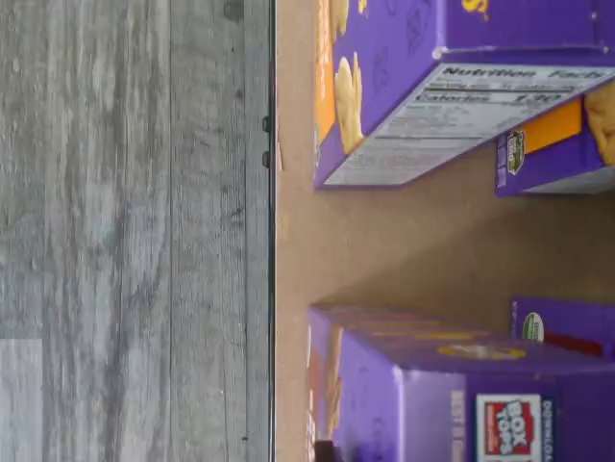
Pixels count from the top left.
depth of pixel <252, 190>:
38 centimetres
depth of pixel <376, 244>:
31 centimetres
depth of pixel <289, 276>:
31 centimetres
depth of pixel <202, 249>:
37 centimetres
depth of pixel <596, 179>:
26 centimetres
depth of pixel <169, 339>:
36 centimetres
